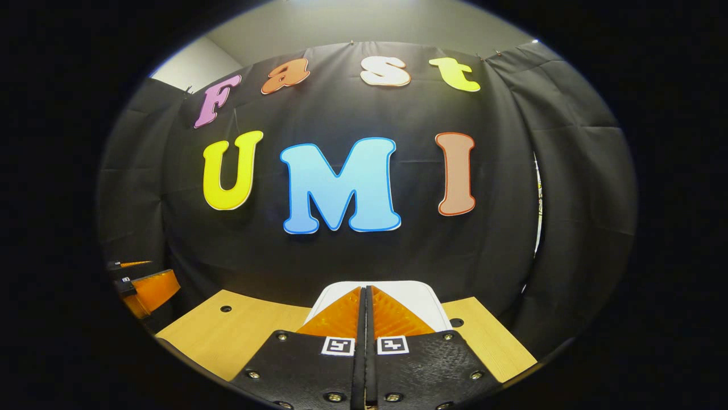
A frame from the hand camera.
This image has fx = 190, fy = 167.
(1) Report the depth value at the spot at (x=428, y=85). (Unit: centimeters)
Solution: Approximately 48.3 centimeters.
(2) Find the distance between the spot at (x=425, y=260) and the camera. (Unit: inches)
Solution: About 21.8 inches.
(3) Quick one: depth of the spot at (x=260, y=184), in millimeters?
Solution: 500 millimeters.
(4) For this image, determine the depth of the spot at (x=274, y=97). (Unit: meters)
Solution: Approximately 0.477 meters.
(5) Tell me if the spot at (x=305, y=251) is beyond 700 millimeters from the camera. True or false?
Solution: False.
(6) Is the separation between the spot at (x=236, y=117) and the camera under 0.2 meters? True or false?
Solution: False.
